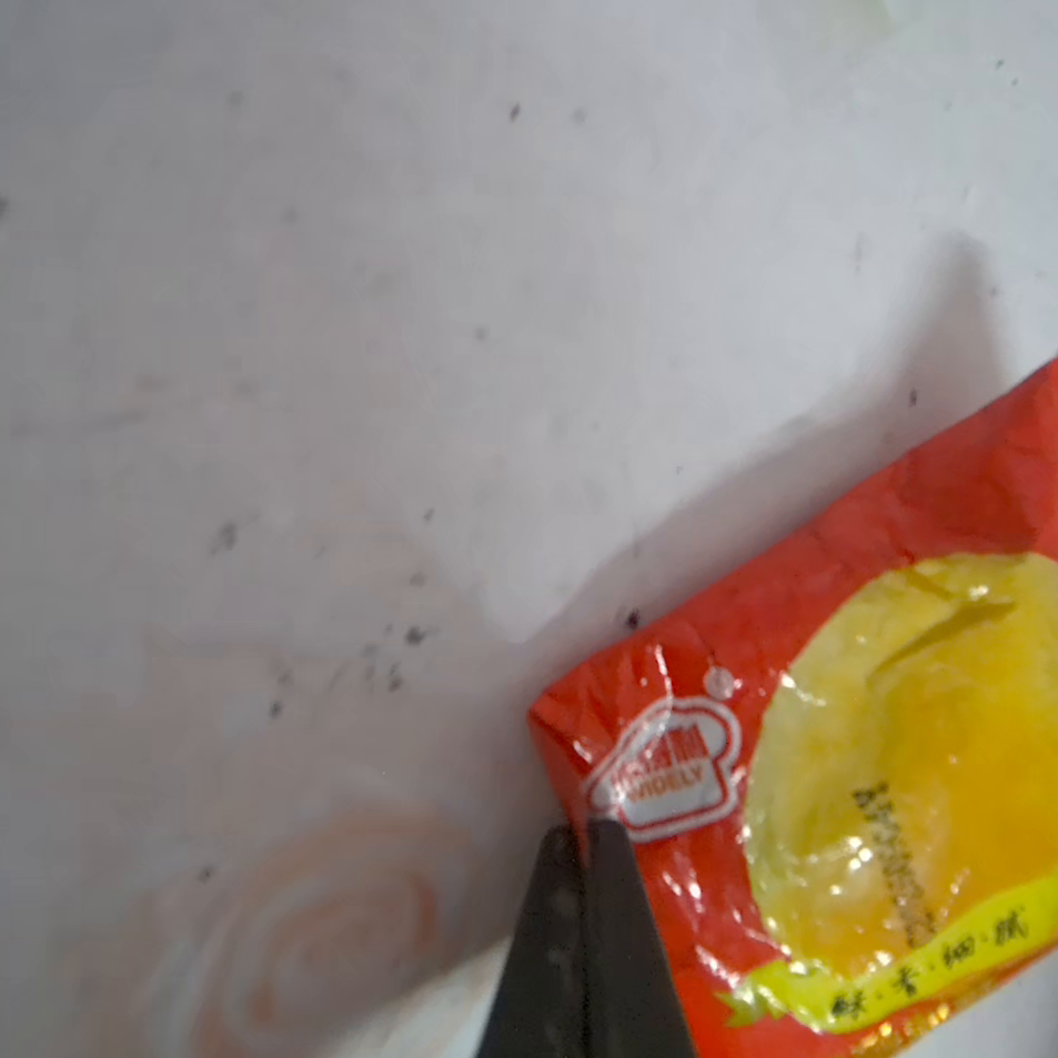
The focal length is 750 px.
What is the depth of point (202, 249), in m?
0.072
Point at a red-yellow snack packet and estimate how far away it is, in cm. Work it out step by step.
Location: (931, 727)
Opposite edges: (778, 545), (1042, 951)
Size in pixels = sqrt((1042 - 778)**2 + (951 - 545)**2) = 484 px
Actual size ~ 6.6 cm
Depth = focal length * actual size / size in pixels = 750 * 6.6 / 484 = 10.2 cm
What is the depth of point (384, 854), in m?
0.086
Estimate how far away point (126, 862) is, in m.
0.074
